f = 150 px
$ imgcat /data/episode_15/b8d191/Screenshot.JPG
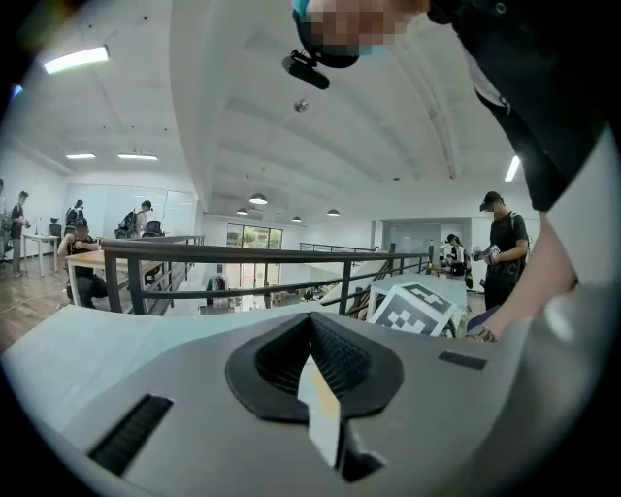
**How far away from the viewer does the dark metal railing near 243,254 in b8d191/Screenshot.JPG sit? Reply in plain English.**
Looks like 0.75 m.

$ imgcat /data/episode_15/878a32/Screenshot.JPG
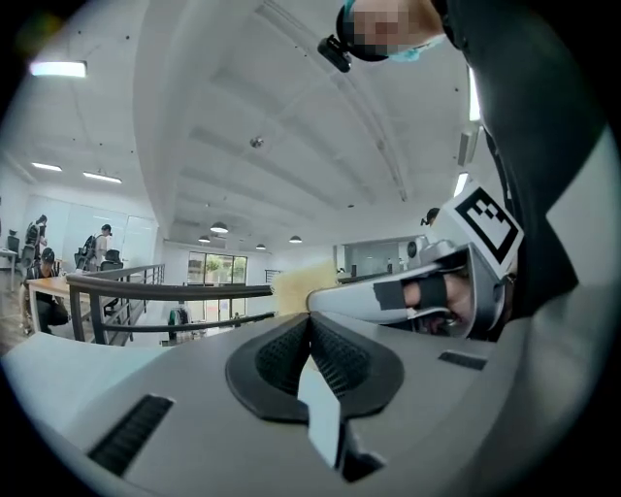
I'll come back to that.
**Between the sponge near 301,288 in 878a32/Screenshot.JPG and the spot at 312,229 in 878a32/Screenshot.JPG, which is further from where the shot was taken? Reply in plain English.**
The more distant is the spot at 312,229 in 878a32/Screenshot.JPG.

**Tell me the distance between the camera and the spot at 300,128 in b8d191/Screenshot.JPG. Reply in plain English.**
Looks like 2.81 m.

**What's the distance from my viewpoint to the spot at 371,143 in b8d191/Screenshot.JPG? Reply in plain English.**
Its depth is about 3.06 m.

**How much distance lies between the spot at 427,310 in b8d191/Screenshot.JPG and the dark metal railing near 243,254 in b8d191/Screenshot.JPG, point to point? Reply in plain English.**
roughly 0.79 m

